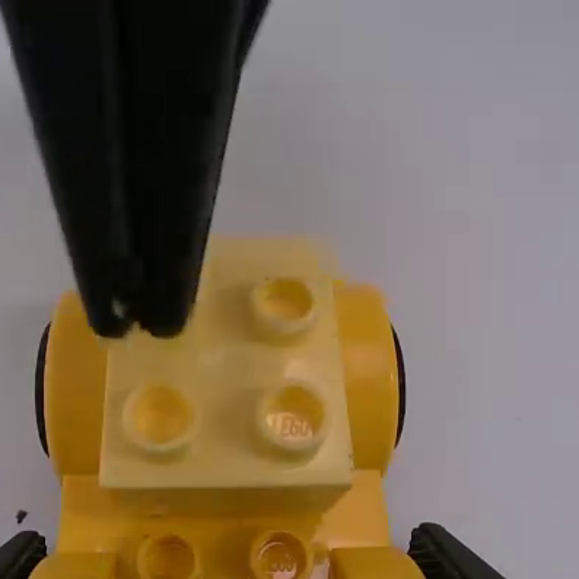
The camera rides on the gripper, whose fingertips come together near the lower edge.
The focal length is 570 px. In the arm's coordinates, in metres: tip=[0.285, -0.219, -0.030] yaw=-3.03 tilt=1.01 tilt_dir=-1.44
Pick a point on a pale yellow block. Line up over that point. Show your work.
Pale yellow block: pixel (226, 423)
Going straight down, the gripper lands at: (228, 562)
Gap right in the picture ≈ 0.001 m
Gap up in the picture ≈ 0.011 m
Picture right, in the arm's axes = (cos(yaw), sin(yaw)) = (cos(-3.03), sin(-3.03)) = (-0.994, -0.111)
Picture up, in the arm's axes = (-sin(yaw), cos(yaw)) = (0.111, -0.994)
Move = gap right * picture right + gap up * picture up = 0.001 * (-0.994, -0.111) + 0.011 * (0.111, -0.994) = (0.000, -0.011) m
Target = tip + move = (0.285, -0.219) + (0.000, -0.011) = (0.285, -0.230) m
Distance to move = sqrt(0.000^2 + (-0.011)^2) = 0.011 m
Lined up before moving (within 0.02 m)? 0.011 < 0.02, so yes
